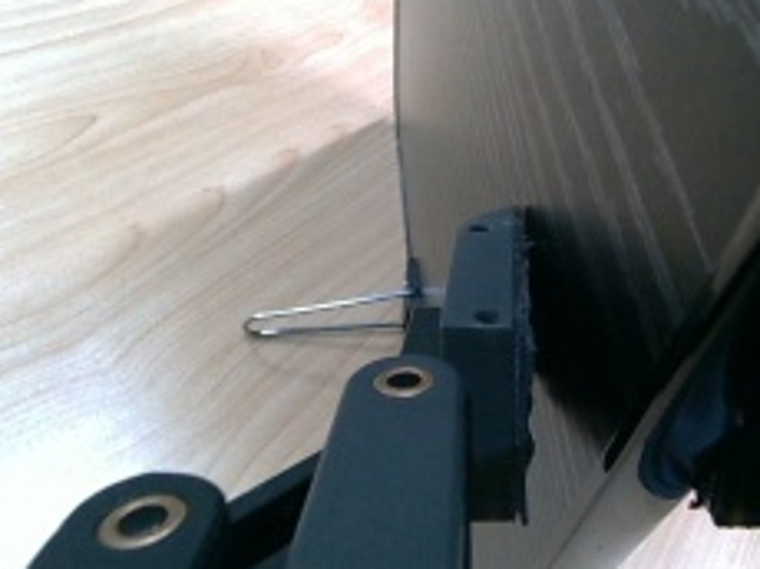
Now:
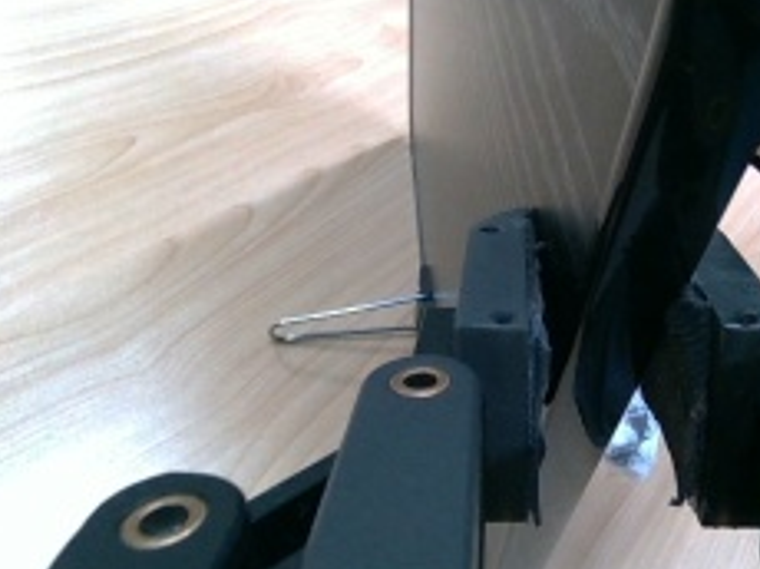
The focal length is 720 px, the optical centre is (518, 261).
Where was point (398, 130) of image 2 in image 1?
[381, 109]
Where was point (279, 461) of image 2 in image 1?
[254, 464]
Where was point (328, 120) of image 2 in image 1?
[307, 98]
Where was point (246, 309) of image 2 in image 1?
[217, 302]
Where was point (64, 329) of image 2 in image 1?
[15, 325]
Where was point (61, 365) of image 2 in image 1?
[11, 365]
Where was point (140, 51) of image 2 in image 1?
[102, 22]
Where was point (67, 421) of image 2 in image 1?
[18, 428]
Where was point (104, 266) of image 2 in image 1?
[60, 256]
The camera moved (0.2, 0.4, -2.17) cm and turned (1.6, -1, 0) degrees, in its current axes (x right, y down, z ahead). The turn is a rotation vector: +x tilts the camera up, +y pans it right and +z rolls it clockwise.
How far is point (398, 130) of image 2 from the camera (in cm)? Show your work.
Match in image 1: (381, 109)
Lens distortion: small
Corrected for the turn = (381, 109) rotated by (-1.6, 1, 0) degrees = (395, 130)
Shift in x = 395 - 398 = -3 px, too small to triangulate
Estimated depth ≈ 44.3 cm
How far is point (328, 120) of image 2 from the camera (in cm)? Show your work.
Match in image 1: (307, 98)
Lens distortion: small
Corrected for the turn = (307, 98) rotated by (-1.6, 1, 0) degrees = (322, 120)
Shift in x = 322 - 328 = -6 px, too small to triangulate
Estimated depth ≈ 42.3 cm
